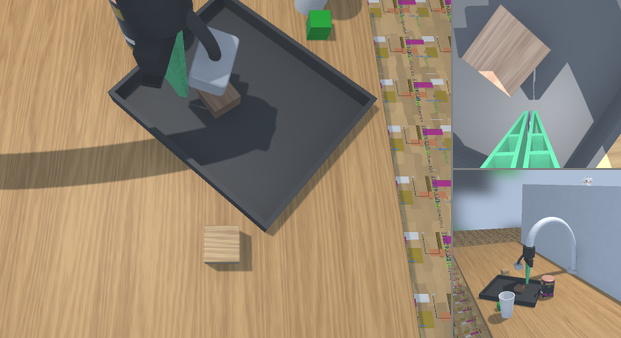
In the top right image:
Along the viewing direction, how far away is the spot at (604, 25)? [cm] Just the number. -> 11.2
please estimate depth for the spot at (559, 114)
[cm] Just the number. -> 13.2
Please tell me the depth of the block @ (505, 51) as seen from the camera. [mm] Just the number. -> 99
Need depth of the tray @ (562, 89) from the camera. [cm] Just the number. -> 12.6
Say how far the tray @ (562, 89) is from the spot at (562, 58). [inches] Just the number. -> 1.1
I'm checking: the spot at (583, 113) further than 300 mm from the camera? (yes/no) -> no
